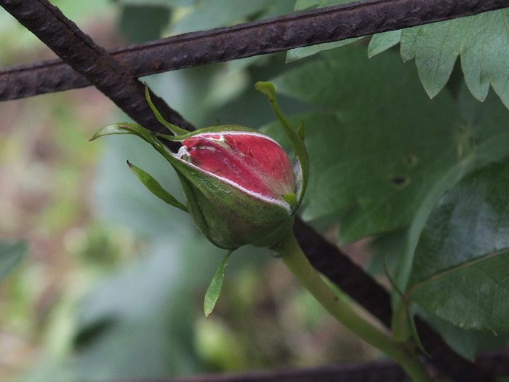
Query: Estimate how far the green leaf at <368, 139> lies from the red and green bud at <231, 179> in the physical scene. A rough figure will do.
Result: Roughly 0.08 m.
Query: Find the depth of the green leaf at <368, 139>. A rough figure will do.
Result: Roughly 0.26 m.
